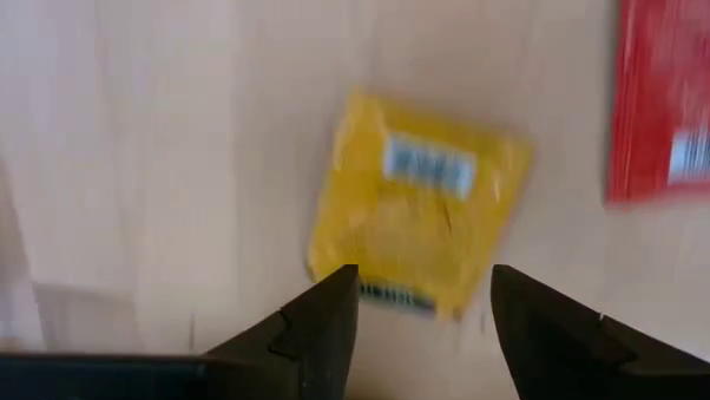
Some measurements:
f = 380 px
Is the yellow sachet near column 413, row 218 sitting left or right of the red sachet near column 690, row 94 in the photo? Left.
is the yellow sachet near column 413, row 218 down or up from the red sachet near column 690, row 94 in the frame Down.
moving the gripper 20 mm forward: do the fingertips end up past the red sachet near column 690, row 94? No.
